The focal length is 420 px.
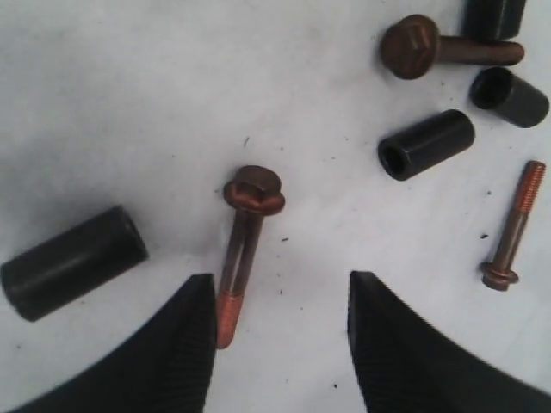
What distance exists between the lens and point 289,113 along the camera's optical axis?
143mm

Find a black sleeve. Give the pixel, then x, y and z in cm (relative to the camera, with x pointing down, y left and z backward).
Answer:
(74, 262), at (2.0, 5.3, -11.3)

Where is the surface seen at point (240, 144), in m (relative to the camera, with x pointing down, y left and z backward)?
(-0.014, 0.012, -0.139)

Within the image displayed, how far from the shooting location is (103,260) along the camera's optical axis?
0.115 metres

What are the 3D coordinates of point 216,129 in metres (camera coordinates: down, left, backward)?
(-0.018, 0.019, -0.132)

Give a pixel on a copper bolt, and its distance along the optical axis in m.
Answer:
[246, 241], 0.144 m

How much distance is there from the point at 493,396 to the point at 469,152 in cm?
15.6

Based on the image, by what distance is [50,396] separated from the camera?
2.55 inches

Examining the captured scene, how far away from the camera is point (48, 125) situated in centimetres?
11.0

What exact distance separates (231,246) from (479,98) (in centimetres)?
12.1

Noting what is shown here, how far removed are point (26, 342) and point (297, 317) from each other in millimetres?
104

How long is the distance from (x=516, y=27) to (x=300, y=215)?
4.22 inches

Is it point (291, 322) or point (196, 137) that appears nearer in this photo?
point (196, 137)

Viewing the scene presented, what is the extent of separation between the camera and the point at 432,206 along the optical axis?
0.203m

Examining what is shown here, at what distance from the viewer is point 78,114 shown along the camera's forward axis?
0.112 metres

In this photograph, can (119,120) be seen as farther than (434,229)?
No

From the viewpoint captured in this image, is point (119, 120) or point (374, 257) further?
point (374, 257)

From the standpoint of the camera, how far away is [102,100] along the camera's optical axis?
113 millimetres

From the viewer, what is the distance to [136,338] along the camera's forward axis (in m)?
0.083
